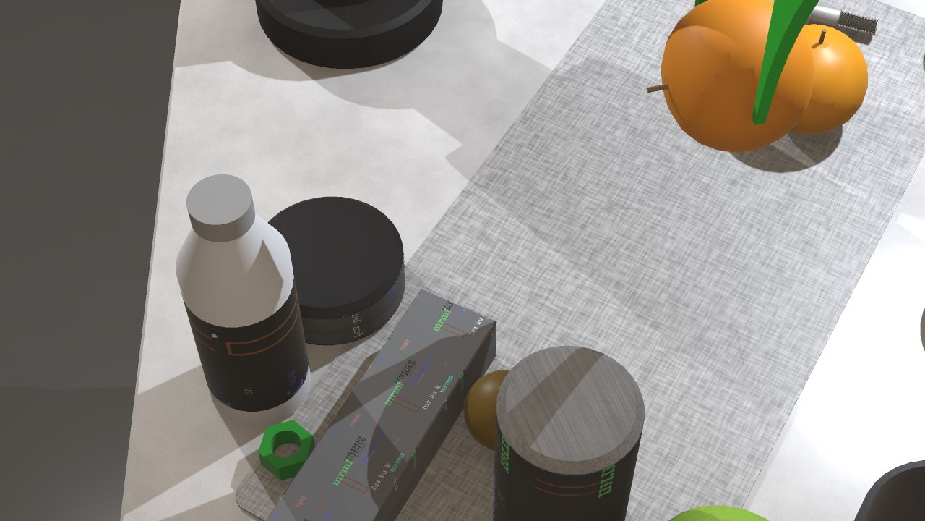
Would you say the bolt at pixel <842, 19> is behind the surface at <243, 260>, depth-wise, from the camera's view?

yes

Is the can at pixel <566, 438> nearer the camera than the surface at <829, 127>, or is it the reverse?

That's the can at pixel <566, 438>.

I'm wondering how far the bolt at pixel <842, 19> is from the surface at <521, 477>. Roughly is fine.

Roughly 0.45 m in a straight line.

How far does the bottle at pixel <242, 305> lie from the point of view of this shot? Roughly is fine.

Depth: 0.67 m.

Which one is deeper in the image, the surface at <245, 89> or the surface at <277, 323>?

The surface at <245, 89> is further away.

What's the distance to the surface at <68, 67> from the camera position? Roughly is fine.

Estimated at 2.14 m.

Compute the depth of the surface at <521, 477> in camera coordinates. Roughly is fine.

It's roughly 0.63 m from the lens.

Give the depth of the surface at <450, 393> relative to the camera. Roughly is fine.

0.73 m from the camera.

